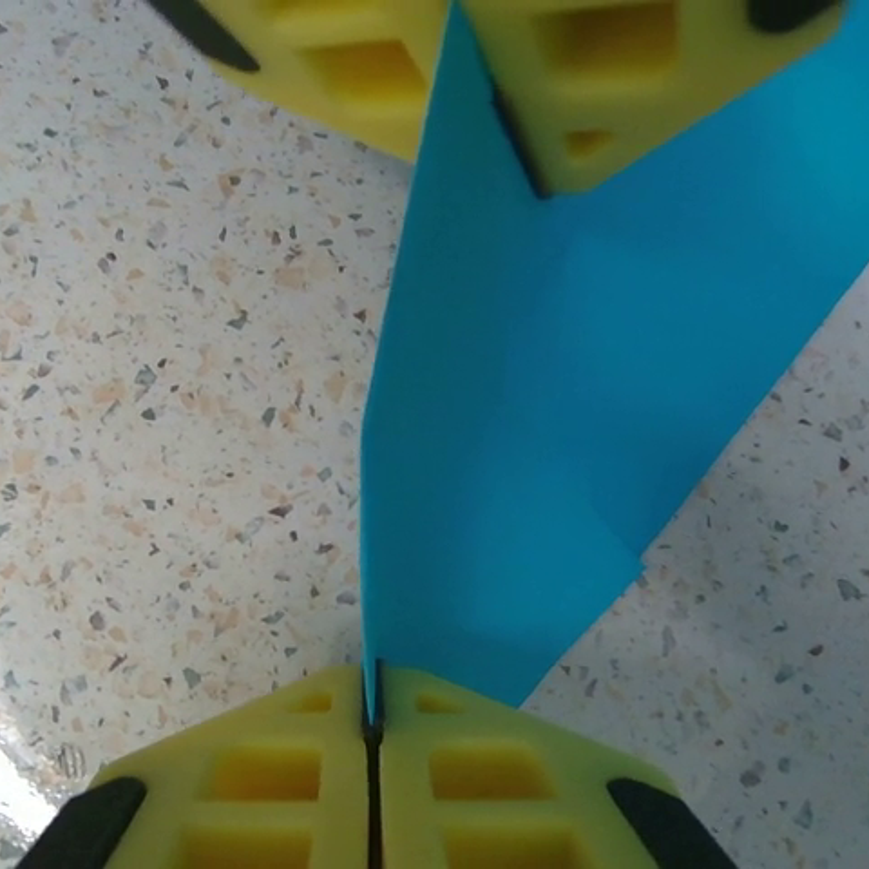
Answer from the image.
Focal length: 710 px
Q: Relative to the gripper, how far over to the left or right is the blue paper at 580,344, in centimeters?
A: Right: 3.3cm.
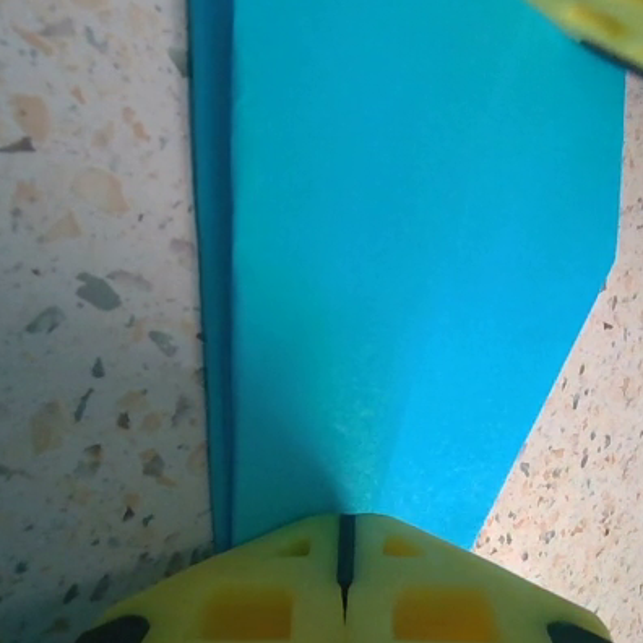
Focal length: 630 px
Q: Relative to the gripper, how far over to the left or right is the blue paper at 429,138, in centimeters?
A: Right: 1.1cm.
